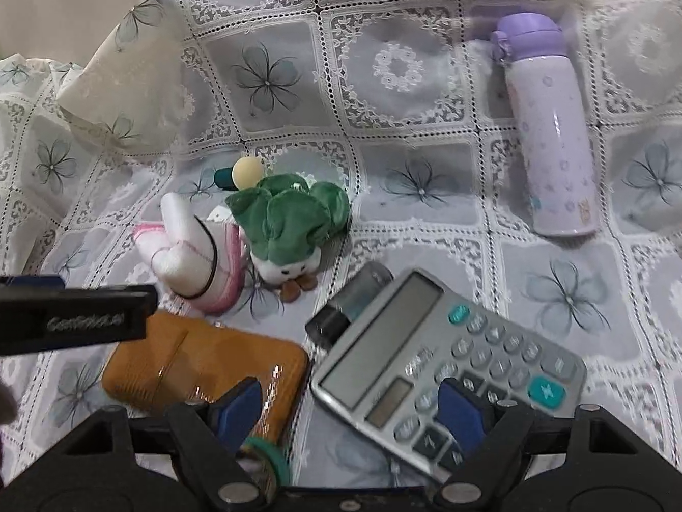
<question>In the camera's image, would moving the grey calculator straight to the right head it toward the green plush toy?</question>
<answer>no</answer>
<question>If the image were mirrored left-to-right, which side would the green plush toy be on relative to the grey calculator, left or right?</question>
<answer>right</answer>
